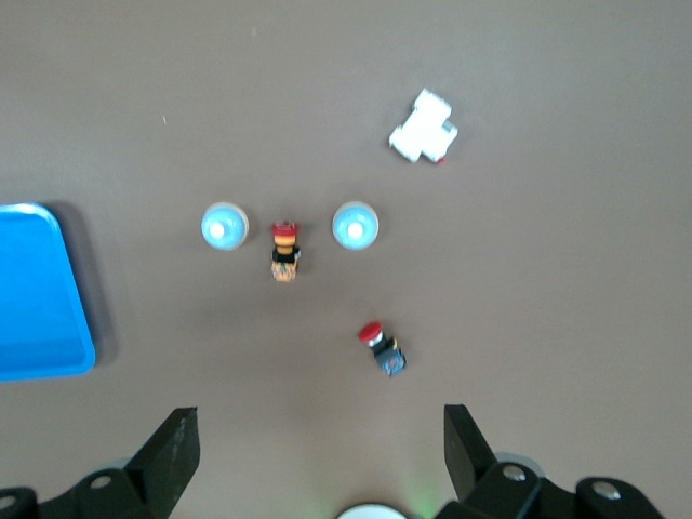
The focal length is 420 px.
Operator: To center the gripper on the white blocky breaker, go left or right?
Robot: right
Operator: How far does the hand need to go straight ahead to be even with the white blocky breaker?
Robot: about 38.1cm
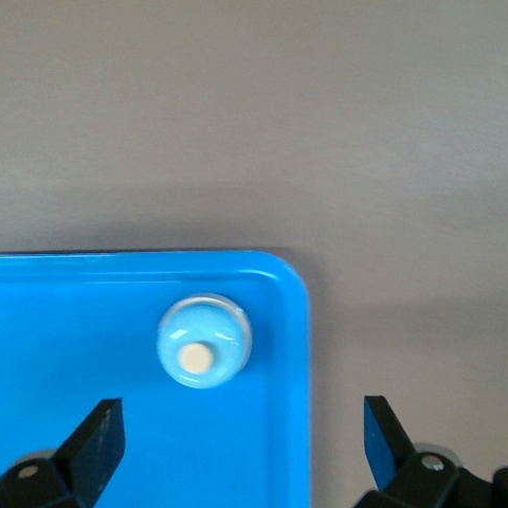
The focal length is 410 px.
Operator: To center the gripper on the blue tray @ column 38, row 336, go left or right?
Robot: left
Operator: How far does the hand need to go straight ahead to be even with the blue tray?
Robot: about 14.0cm
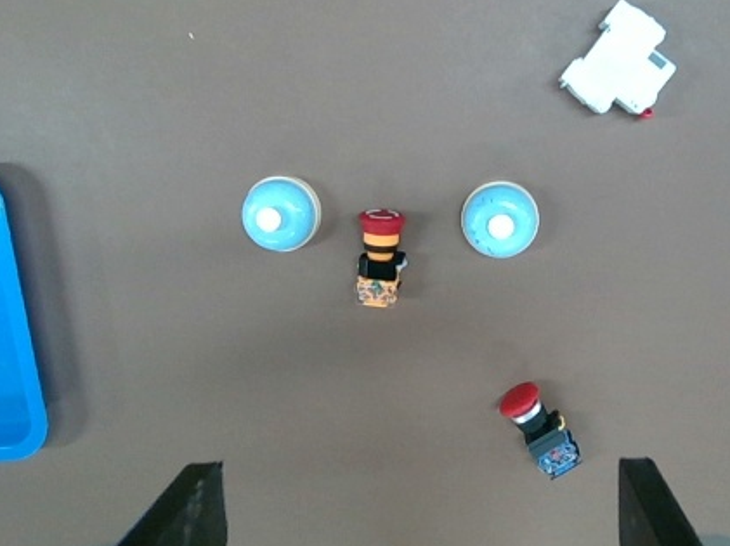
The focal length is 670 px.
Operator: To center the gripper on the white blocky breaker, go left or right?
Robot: right
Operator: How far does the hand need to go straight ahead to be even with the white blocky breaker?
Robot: about 36.1cm
